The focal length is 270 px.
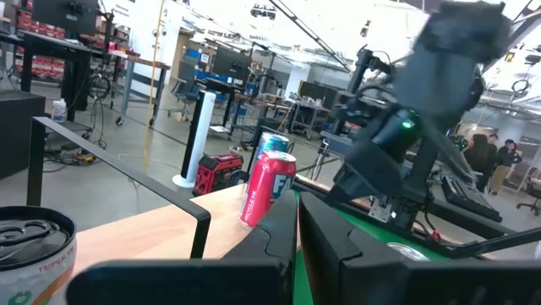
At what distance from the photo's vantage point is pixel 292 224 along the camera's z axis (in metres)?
0.075

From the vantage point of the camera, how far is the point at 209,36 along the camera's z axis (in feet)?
16.179

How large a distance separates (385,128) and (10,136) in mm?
2362

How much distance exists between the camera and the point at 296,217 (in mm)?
82

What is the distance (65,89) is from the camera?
2859 millimetres

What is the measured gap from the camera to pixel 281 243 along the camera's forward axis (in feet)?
0.211

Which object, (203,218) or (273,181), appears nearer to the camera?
(203,218)

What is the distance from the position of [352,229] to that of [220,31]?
5463 millimetres

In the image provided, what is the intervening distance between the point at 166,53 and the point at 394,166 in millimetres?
4957

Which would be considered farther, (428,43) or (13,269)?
(428,43)

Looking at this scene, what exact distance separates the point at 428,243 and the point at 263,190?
19.19 inches

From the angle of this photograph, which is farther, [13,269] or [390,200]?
[390,200]

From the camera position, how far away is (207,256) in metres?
0.331

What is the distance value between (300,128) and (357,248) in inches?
186.23

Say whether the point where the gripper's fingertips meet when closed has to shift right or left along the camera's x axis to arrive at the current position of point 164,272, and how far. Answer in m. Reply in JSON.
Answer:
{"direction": "left", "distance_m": 0.024}

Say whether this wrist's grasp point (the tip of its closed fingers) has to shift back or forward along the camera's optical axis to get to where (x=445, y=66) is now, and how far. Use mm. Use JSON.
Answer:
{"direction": "forward", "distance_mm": 134}

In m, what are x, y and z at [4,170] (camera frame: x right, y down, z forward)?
(-1.763, 0.103, 1.781)

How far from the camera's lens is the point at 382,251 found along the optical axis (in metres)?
0.060

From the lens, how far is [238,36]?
4.968 meters

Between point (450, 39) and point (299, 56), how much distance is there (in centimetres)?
500.4

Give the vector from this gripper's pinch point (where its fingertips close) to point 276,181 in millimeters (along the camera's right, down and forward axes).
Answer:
(-4, 22, 313)

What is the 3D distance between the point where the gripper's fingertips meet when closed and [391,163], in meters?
0.204

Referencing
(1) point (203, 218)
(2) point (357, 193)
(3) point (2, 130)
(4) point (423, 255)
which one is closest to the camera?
(1) point (203, 218)

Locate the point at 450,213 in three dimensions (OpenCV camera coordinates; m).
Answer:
(0.497, 0.164, 0.757)

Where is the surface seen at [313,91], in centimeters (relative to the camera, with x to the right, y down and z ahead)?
(70.2, -111.4, 478.0)

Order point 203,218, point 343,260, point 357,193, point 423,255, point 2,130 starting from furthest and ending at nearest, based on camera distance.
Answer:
point 2,130
point 423,255
point 357,193
point 203,218
point 343,260

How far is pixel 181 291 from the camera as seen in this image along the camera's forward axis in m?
0.035
